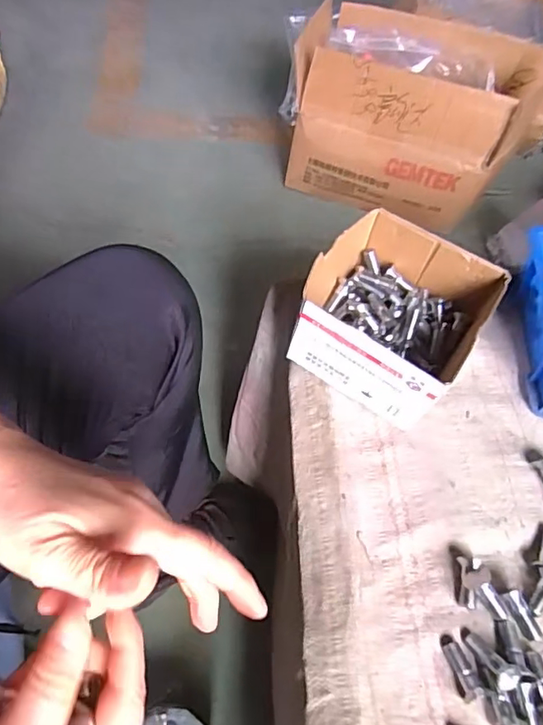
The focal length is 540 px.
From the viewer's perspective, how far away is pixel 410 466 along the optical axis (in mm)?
470

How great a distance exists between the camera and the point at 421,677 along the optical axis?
0.383 m

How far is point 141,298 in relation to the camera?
394mm

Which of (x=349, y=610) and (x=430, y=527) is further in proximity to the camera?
(x=430, y=527)

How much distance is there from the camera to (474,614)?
41.3cm

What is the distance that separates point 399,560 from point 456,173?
0.779m

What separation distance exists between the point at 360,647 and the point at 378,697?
0.031 metres

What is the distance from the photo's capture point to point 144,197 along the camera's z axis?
1.062 meters

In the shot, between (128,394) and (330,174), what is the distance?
31.17 inches

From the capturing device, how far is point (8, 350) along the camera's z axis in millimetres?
396

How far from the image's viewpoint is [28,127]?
1170 millimetres

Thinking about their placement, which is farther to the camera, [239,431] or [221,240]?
[221,240]

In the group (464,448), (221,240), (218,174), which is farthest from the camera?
(218,174)

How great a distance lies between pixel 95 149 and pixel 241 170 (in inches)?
12.37

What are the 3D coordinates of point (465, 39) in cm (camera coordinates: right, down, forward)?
(36.0, -61.7, 108.2)

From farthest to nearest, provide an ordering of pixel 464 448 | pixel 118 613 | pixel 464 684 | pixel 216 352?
pixel 216 352 > pixel 464 448 > pixel 464 684 > pixel 118 613

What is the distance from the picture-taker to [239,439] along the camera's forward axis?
67.5cm

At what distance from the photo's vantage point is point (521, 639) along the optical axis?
40.5cm

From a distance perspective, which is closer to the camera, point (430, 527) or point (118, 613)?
point (118, 613)

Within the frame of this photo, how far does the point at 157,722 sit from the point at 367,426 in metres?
0.360

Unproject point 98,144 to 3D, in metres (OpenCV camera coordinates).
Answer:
(-0.374, -0.465, 1.113)

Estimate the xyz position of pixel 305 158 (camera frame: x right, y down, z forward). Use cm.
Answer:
(5.7, -39.9, 106.9)

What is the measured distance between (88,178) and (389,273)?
2.603 feet
